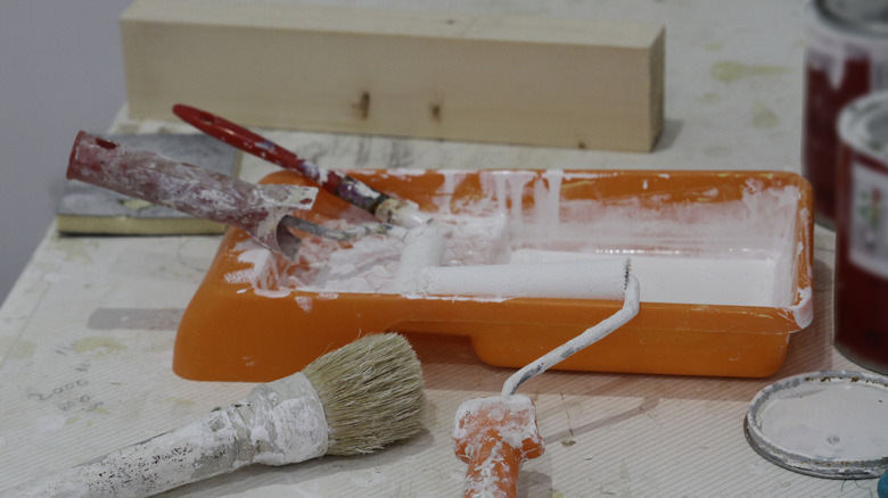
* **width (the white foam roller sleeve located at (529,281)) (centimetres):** 1.7
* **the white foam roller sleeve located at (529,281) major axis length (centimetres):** 10.1
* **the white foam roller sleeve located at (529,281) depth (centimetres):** 80.3
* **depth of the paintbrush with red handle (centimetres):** 91.2
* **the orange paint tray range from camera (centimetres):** 90.3
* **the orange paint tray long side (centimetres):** 31.8
